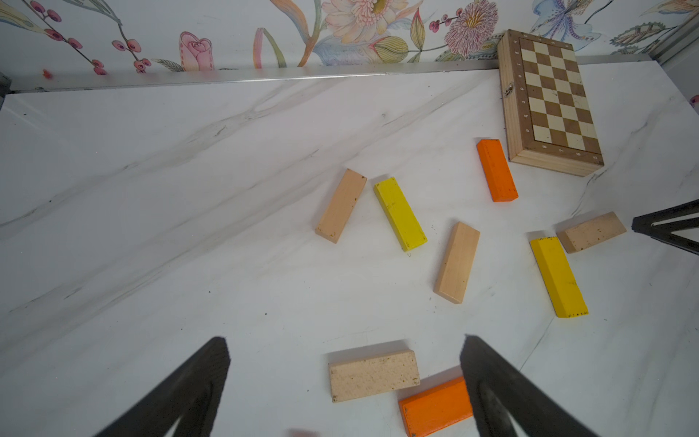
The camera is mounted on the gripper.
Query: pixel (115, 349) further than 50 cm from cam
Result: No
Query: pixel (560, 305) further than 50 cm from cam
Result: No
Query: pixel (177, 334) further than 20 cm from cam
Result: Yes
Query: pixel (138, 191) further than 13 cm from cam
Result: Yes
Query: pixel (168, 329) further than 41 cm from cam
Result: No
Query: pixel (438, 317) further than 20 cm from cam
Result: Yes
